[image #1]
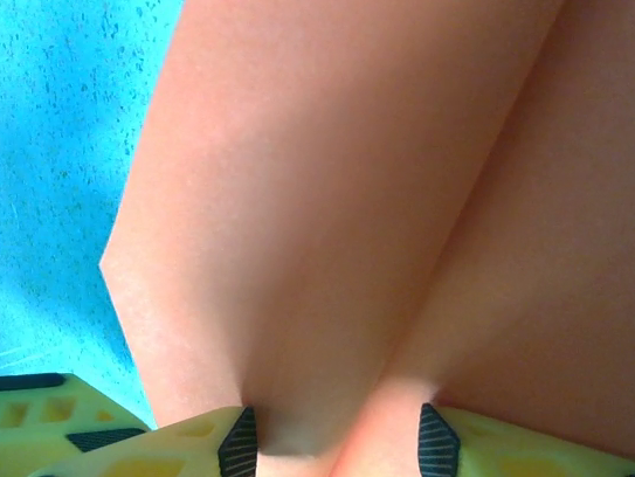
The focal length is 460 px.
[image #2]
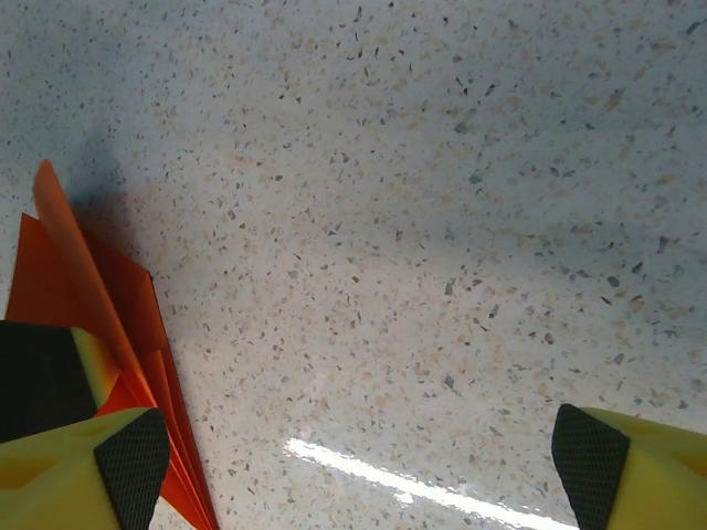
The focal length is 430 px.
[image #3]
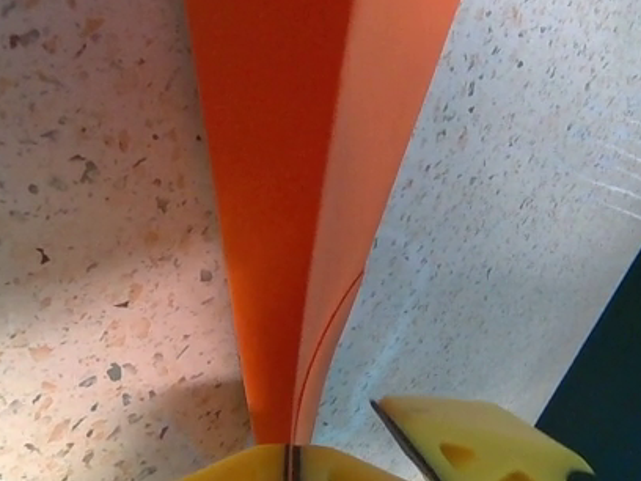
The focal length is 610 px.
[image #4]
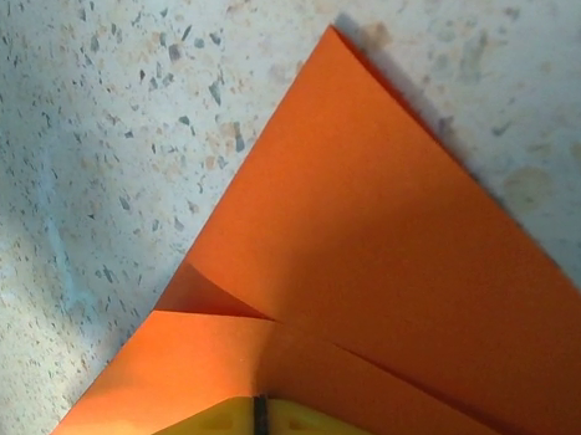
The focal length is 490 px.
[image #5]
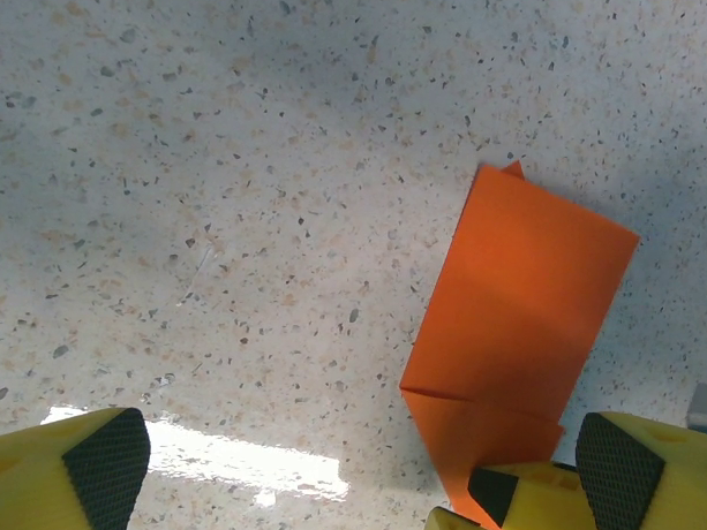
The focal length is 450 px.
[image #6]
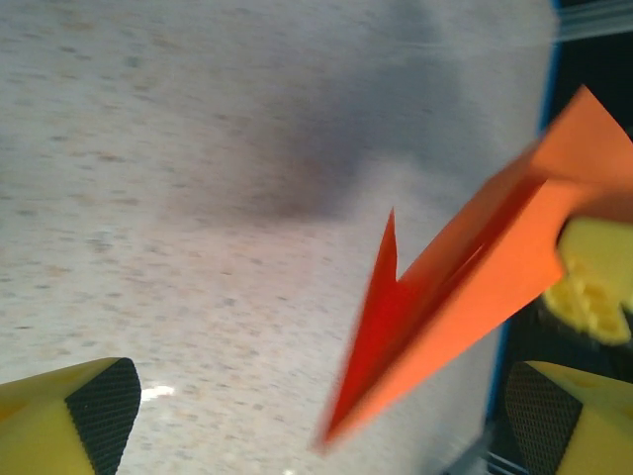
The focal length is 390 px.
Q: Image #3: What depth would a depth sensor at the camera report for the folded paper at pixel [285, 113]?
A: 4.0 inches
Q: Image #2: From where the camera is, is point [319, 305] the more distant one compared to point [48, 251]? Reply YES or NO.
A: NO
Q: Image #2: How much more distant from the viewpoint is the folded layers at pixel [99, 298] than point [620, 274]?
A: 3.1 inches
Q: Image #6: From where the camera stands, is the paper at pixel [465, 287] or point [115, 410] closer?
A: Point [115, 410]
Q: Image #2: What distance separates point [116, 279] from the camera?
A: 8.6 inches
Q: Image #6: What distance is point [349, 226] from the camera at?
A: 10.7 inches
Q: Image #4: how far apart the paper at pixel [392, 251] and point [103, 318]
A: 4.1 inches
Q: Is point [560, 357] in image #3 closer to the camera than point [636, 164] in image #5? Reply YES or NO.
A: NO
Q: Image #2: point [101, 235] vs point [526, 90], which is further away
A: Point [101, 235]
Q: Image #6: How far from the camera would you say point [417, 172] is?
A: 13.3 inches
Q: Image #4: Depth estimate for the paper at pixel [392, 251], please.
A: 2.5 inches
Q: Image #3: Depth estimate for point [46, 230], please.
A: 3.6 inches
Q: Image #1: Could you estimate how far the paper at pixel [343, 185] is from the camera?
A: 3.1 inches
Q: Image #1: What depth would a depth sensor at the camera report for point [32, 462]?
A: 5.1 inches
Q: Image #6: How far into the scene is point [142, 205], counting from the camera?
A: 6.3 inches
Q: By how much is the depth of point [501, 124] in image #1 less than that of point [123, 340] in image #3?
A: 1.9 inches
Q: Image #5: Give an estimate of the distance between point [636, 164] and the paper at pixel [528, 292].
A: 3.4 inches
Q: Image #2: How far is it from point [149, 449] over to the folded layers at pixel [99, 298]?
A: 5.5 inches
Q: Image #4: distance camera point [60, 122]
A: 4.9 inches
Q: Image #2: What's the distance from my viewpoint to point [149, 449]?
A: 3.4 inches
